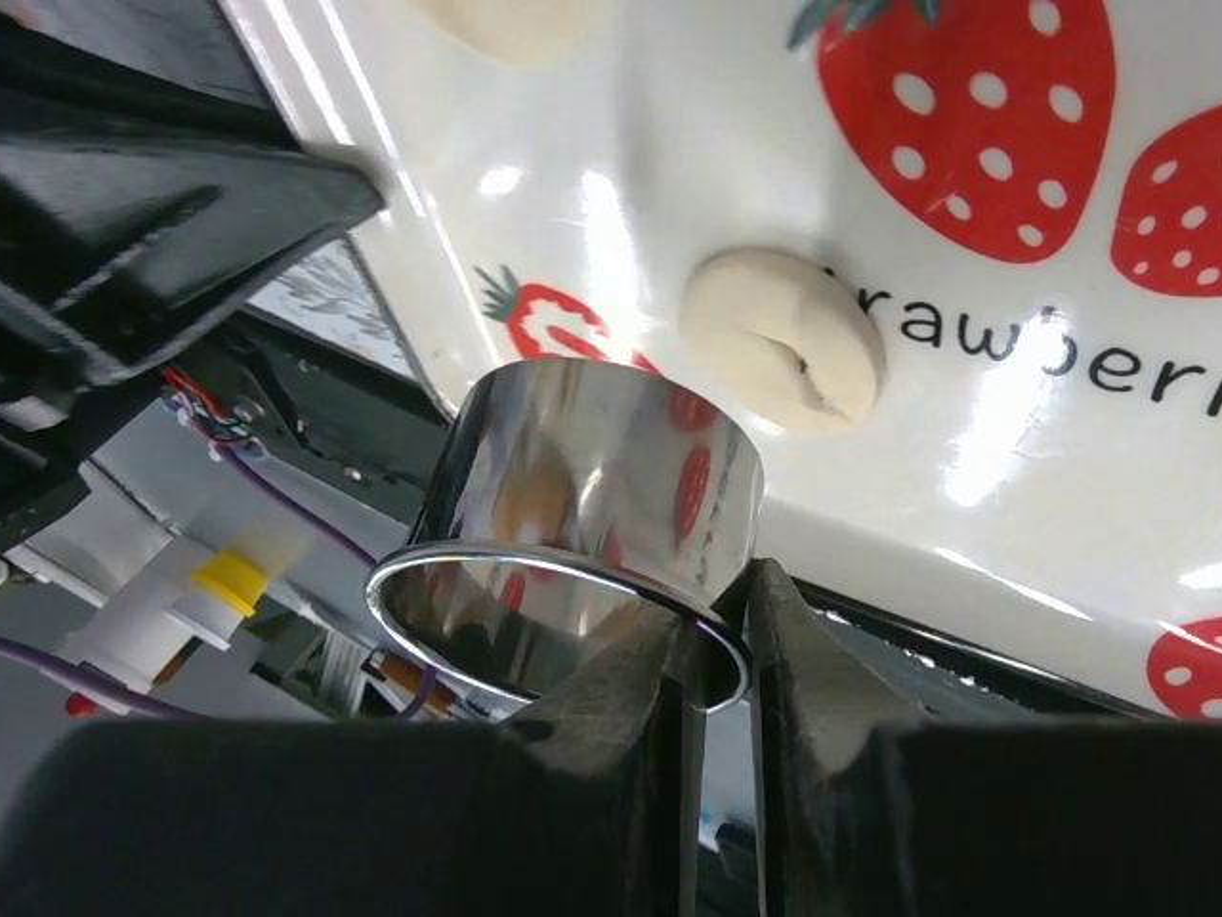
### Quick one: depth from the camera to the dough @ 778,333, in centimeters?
19.0 centimeters

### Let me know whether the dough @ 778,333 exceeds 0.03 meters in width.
yep

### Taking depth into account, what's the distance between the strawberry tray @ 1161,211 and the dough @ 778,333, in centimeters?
8.4 centimeters

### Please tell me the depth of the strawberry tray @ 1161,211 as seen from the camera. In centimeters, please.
12.9 centimeters

